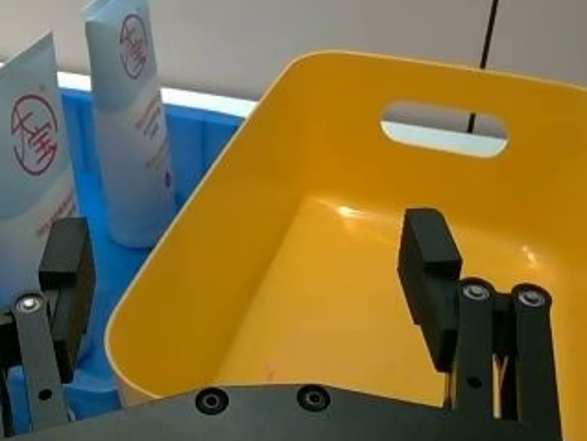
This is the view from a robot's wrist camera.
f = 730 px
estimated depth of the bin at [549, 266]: 18 in
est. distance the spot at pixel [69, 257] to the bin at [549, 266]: 14 in
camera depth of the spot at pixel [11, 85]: 12 in
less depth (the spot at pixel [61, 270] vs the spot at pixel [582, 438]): the spot at pixel [61, 270]
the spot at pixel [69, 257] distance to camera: 6 in
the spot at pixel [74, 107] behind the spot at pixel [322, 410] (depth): 14 in
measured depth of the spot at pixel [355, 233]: 19 in
